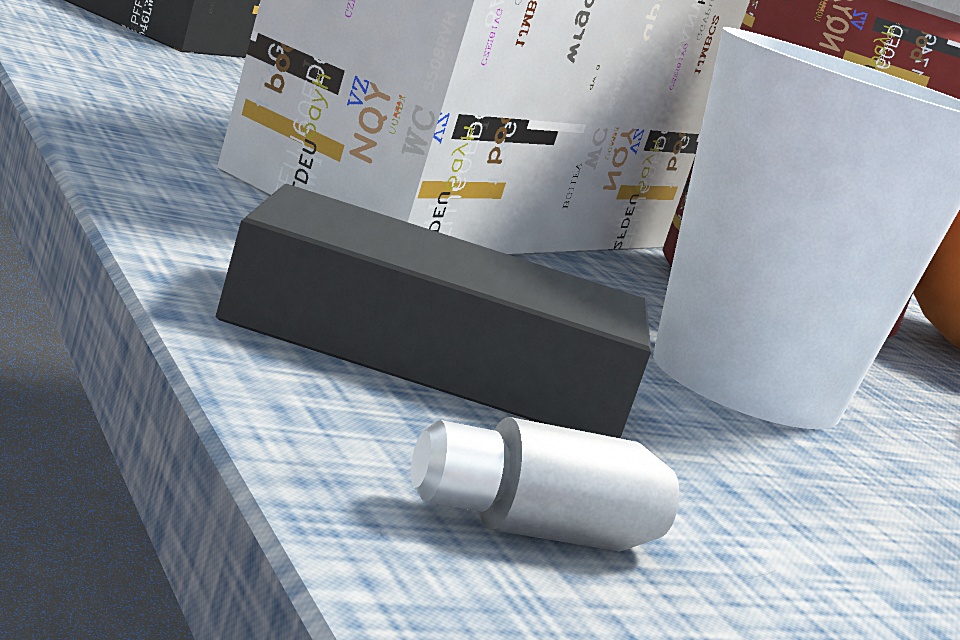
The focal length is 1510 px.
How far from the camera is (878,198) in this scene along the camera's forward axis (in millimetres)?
338

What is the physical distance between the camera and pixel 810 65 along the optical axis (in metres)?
0.33

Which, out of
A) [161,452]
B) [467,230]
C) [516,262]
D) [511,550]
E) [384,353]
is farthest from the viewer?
[467,230]

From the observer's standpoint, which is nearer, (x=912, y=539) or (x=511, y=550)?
(x=511, y=550)

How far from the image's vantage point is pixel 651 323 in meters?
0.41

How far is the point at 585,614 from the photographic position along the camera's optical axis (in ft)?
0.77

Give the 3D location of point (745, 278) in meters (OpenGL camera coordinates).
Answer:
(0.062, 0.010, -0.351)

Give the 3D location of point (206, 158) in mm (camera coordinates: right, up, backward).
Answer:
(-80, 47, -439)

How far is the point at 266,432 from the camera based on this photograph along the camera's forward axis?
0.26m

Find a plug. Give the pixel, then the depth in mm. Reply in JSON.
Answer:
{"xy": [548, 482], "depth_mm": 245}

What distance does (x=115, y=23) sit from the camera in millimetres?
608

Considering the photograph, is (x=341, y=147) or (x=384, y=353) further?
(x=341, y=147)

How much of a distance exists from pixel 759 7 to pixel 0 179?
0.23m

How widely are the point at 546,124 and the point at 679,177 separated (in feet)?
0.30

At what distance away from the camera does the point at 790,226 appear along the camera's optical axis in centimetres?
34.3

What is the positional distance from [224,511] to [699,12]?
0.917ft

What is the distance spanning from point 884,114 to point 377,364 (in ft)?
0.41

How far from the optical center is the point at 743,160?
34.7 centimetres
